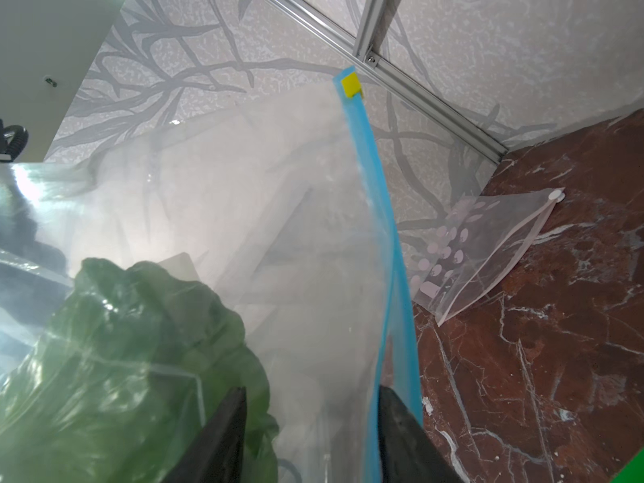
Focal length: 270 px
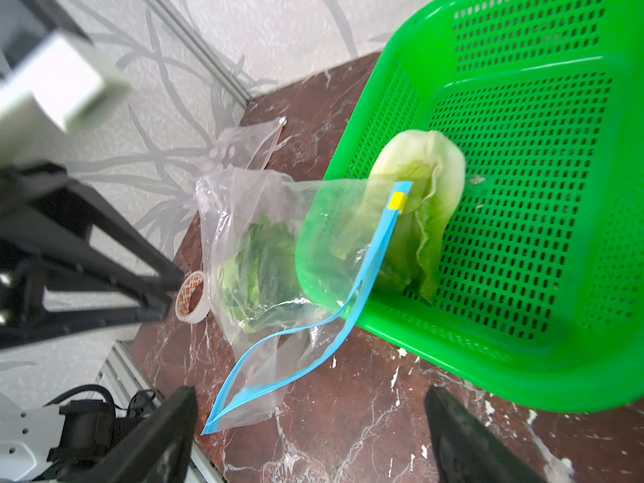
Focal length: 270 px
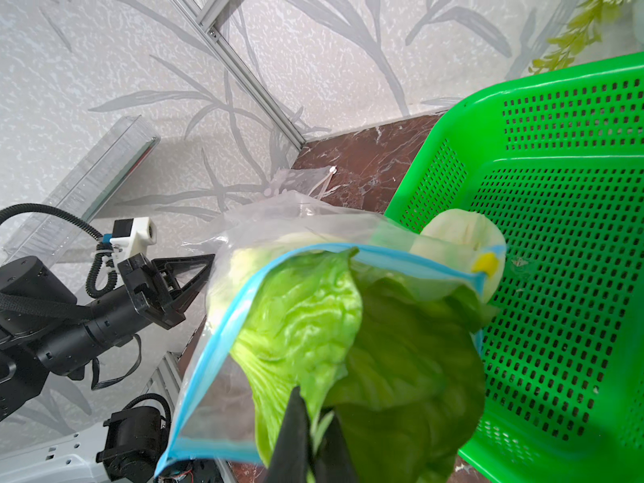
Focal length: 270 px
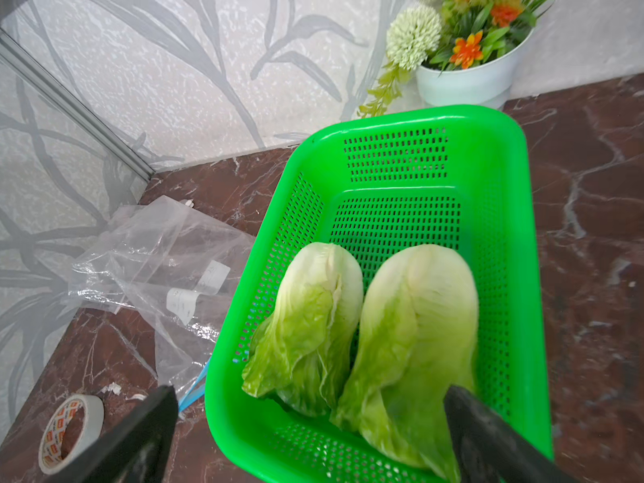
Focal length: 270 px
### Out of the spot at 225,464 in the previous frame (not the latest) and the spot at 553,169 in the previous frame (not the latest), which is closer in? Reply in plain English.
Checking the spot at 225,464 in the previous frame (not the latest) against the spot at 553,169 in the previous frame (not the latest), the one with less depth is the spot at 553,169 in the previous frame (not the latest).

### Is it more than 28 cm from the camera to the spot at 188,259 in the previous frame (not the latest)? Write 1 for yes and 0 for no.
1

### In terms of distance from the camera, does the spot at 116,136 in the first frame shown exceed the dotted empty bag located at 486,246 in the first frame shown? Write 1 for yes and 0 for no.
1

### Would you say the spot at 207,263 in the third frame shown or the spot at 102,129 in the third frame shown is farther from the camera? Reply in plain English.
Ranking the spot at 207,263 in the third frame shown and the spot at 102,129 in the third frame shown by depth, the farther comes out as the spot at 102,129 in the third frame shown.

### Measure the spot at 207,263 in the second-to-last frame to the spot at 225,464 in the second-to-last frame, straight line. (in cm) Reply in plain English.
Straight-line distance, the spot at 207,263 in the second-to-last frame to the spot at 225,464 in the second-to-last frame: 32.3 cm.

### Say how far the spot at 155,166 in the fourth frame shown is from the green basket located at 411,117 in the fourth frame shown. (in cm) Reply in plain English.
Measured point to point, the spot at 155,166 in the fourth frame shown and the green basket located at 411,117 in the fourth frame shown are 72.1 cm apart.

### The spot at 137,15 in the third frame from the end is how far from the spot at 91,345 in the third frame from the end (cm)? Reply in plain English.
As the crow flies, the spot at 91,345 in the third frame from the end to the spot at 137,15 in the third frame from the end is 73.5 cm.

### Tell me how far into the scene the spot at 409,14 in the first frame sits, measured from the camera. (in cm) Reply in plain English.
The camera's distance to the spot at 409,14 in the first frame comes out to 50.0 cm.

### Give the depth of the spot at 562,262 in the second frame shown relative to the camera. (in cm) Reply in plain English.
The camera sees the spot at 562,262 in the second frame shown at a depth of 25.6 cm.

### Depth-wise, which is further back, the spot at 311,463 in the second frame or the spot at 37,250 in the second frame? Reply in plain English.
Comparing how far the spot at 311,463 in the second frame and the spot at 37,250 in the second frame are from the camera, the farther is the spot at 311,463 in the second frame.

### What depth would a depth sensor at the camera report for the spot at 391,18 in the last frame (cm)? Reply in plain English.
The spot at 391,18 in the last frame appears at a camera distance of 40.1 cm.

